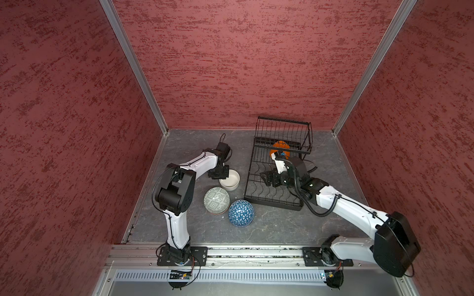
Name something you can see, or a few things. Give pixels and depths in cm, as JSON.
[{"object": "green patterned ceramic bowl", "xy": [217, 200], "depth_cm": 87.0}, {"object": "blue patterned ceramic bowl", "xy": [241, 212], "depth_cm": 84.5}]
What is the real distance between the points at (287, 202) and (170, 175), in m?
0.601
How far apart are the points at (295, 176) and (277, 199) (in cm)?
33.0
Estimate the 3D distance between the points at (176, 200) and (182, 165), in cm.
10.8
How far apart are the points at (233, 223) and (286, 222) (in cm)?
25.8
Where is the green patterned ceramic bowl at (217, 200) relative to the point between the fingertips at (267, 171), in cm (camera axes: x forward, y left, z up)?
3.3, 23.8, -14.4
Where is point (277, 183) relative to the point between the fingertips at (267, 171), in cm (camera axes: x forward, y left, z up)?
-9.3, -3.1, -3.7
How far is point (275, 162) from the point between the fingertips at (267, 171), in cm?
10.6
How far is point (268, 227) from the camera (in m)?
0.832
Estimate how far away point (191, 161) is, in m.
0.601
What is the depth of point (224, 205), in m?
0.849
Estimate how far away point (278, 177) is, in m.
0.738
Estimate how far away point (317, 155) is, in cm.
111.4
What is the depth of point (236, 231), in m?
0.821
